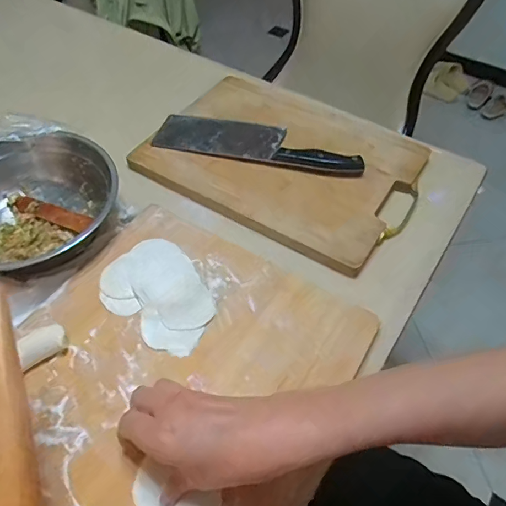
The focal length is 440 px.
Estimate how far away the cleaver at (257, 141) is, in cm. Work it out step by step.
Edge pixels: (158, 129), (364, 162)
Real span ≈ 29.2 cm
Apparent span = √((364 - 158)² + (162 - 129)²) = 209 px
Distance = focal length × real span / apparent span = 440 × 29.2 / 209 = 61.5 cm
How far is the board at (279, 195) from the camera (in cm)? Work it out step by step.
Edge pixels: (149, 137), (377, 245)
Real span ≈ 35.6 cm
Apparent span = √((377 - 149)² + (245 - 137)²) = 252 px
Distance = focal length × real span / apparent span = 440 × 35.6 / 252 = 62.2 cm
